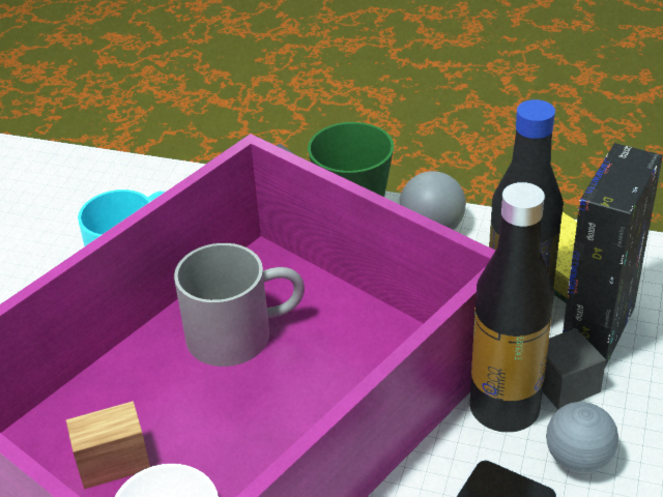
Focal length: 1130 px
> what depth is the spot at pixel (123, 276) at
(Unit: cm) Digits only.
101.8
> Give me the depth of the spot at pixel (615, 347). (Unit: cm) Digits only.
102.8
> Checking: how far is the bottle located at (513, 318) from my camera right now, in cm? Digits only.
87.1
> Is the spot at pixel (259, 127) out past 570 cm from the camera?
Nope
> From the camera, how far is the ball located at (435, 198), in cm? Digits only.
110.7
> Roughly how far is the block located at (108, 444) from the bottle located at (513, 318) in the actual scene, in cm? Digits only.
33.6
